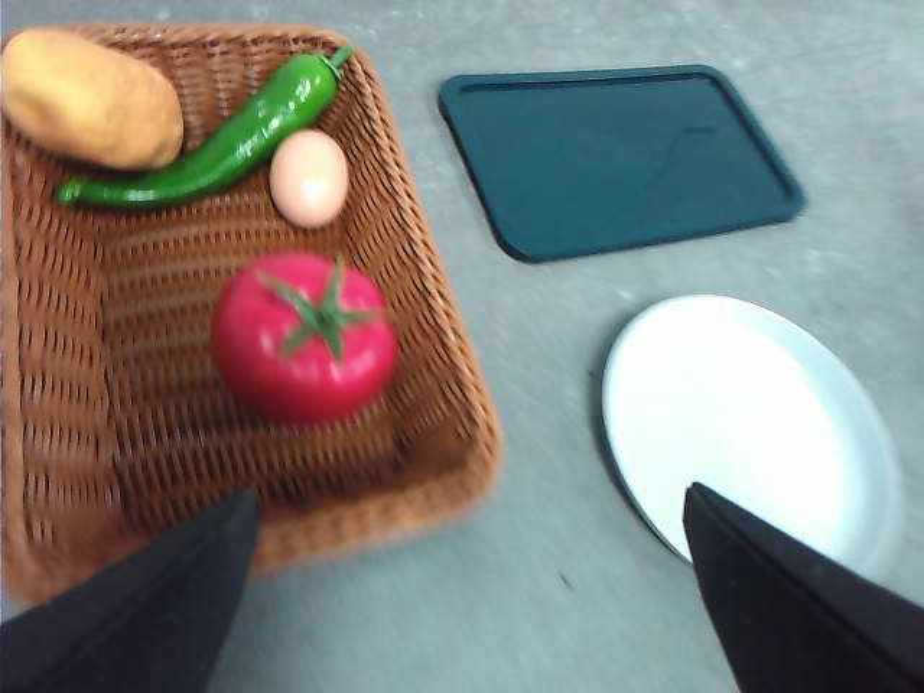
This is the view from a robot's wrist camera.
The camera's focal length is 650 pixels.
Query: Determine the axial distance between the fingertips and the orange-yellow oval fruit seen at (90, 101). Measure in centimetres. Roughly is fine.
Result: 21
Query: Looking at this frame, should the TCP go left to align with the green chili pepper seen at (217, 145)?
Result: yep
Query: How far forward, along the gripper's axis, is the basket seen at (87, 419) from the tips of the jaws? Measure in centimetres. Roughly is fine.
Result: 16
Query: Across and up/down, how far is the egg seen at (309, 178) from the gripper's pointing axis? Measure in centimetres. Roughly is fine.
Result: left 9 / up 3
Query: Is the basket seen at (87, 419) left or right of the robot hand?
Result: left
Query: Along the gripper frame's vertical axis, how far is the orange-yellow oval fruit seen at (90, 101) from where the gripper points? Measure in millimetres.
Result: up 71
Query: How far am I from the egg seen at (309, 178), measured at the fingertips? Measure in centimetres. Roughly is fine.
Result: 28
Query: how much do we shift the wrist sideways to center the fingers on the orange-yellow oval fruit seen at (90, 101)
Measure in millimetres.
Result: left 173
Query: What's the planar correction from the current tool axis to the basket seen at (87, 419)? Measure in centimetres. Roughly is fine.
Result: left 17 / down 6
